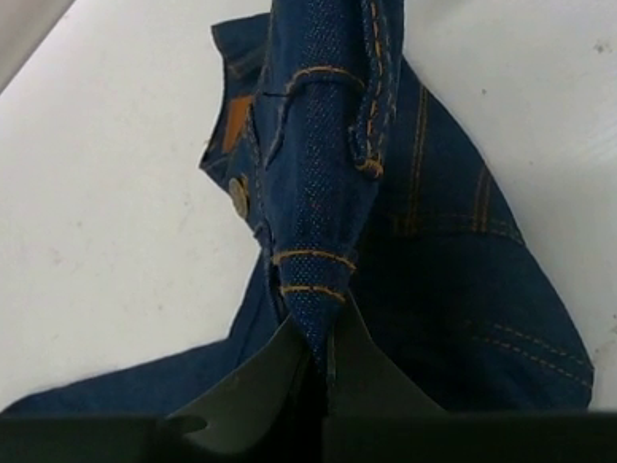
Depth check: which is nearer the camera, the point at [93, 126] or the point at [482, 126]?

the point at [482, 126]

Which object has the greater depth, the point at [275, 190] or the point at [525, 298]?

the point at [525, 298]

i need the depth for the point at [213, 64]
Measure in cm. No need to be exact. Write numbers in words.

forty-six centimetres

